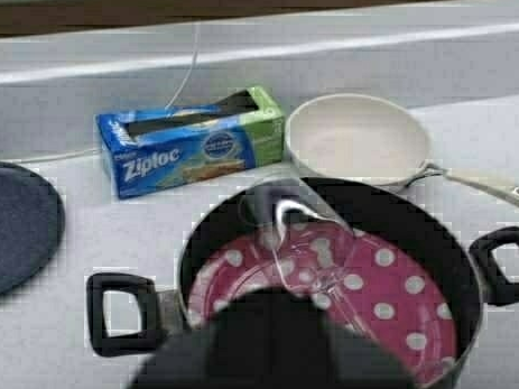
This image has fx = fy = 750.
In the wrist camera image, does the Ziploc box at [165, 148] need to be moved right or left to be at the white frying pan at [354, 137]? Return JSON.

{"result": "right"}

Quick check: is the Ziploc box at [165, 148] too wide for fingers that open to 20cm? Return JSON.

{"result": false}

